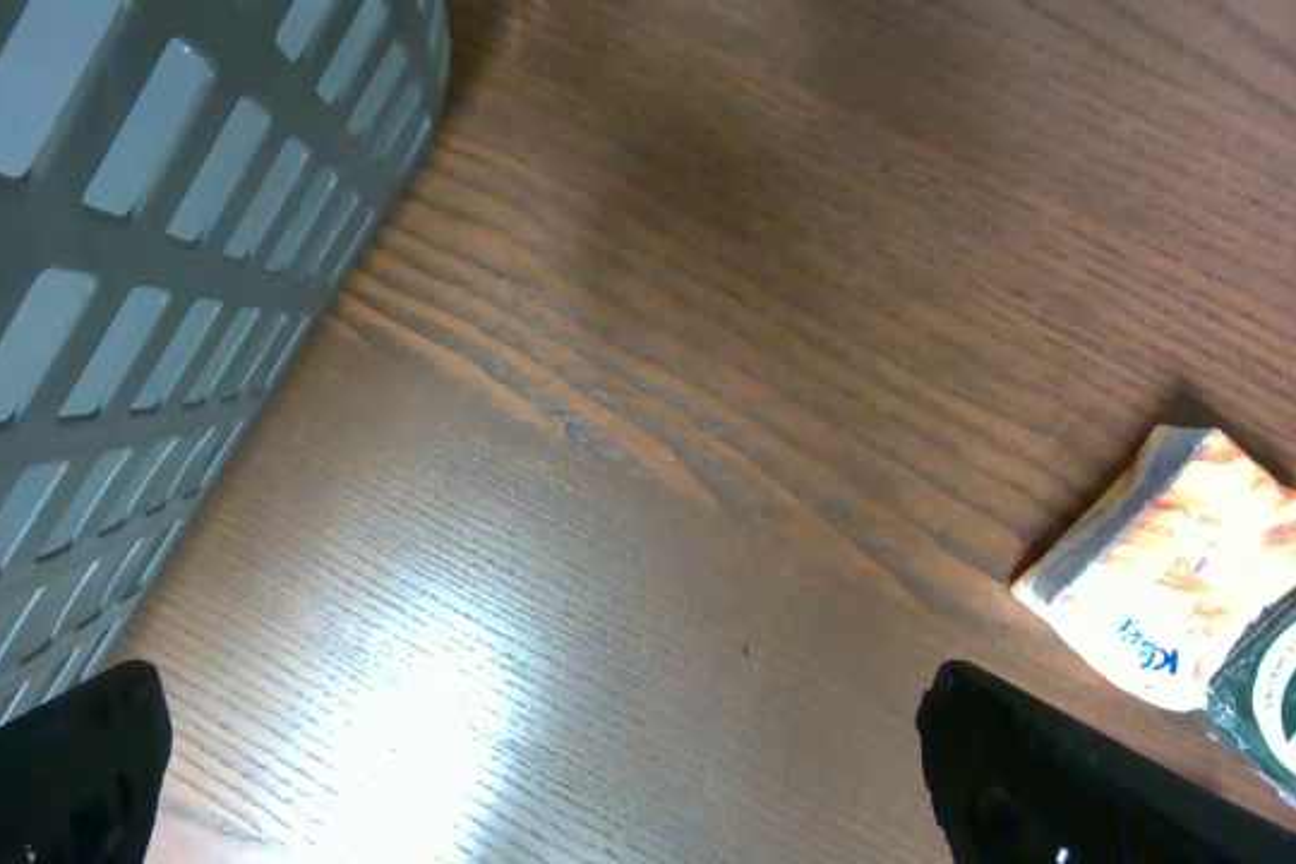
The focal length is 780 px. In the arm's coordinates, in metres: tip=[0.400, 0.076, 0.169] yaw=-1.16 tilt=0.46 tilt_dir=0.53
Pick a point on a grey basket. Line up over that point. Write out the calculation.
Grey basket: pixel (85, 181)
Where the gripper would land: (563, 529)
Gap right in the image ~ -0.067 m
Gap up in the image ~ 0.069 m
Image right, in the arm's axes = (cos(yaw), sin(yaw)) = (cos(-1.16), sin(-1.16)) = (0.399, -0.917)
Image up, in the arm's axes = (-sin(yaw), cos(yaw)) = (0.917, 0.399)
Move = gap right * image right + gap up * image up = -0.067 * (0.399, -0.917) + 0.069 * (0.917, 0.399) = (0.037, 0.089) m
Goal = tip + move = (0.400, 0.076) + (0.037, 0.089) = (0.437, 0.165) m
Length of the move = sqrt(0.037**2 + 0.089**2) = 0.096 m
Lined up before moving (within 0.02 m)? 0.096 >= 0.02, so no
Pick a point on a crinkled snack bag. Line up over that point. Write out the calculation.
Crinkled snack bag: pixel (1172, 562)
Where the gripper would land: (563, 529)
Gap right in the image ~ 0.185 m
Gap up in the image ~ -0.003 m
Image right, in the arm's axes = (cos(yaw), sin(yaw)) = (cos(-1.16), sin(-1.16)) = (0.399, -0.917)
Image up, in the arm's axes = (-sin(yaw), cos(yaw)) = (0.917, 0.399)
Move = gap right * image right + gap up * image up = 0.185 * (0.399, -0.917) + (-0.003) * (0.917, 0.399) = (0.071, -0.171) m
Goal = tip + move = (0.400, 0.076) + (0.071, -0.171) = (0.471, -0.095) m
Length of the move = sqrt(0.071**2 + (-0.171)**2) = 0.185 m
Lined up before moving (within 0.02 m)? 0.185 >= 0.02, so no
